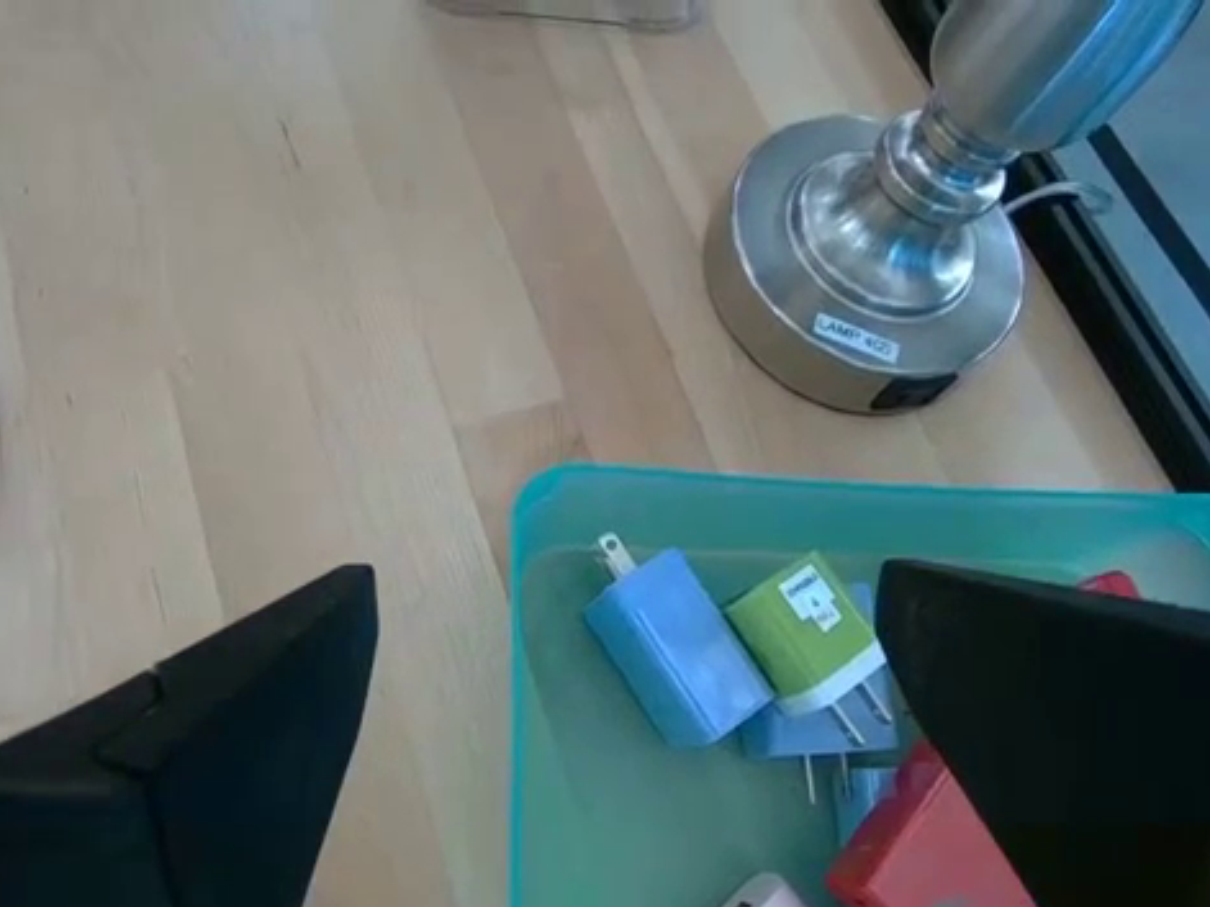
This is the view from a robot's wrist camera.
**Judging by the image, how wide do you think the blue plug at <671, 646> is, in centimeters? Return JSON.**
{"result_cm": 3.8}

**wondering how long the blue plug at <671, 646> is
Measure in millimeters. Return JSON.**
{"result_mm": 73}

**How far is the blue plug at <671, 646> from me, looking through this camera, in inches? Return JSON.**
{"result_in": 9.9}

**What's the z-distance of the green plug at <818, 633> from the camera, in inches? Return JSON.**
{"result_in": 9.6}

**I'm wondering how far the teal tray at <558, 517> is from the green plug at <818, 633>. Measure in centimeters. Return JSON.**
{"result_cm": 9.0}

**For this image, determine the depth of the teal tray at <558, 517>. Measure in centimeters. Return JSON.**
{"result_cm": 28.1}

